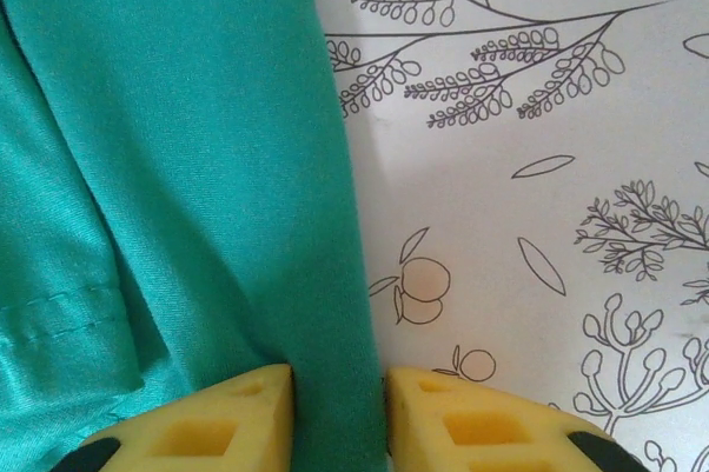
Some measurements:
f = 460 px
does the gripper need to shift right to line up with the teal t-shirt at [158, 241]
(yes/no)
No
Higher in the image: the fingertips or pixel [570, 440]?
The fingertips
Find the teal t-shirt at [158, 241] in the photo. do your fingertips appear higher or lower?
Lower
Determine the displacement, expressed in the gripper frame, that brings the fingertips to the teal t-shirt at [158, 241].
Left: 3.4 cm, up: 3.0 cm, forward: 0.6 cm
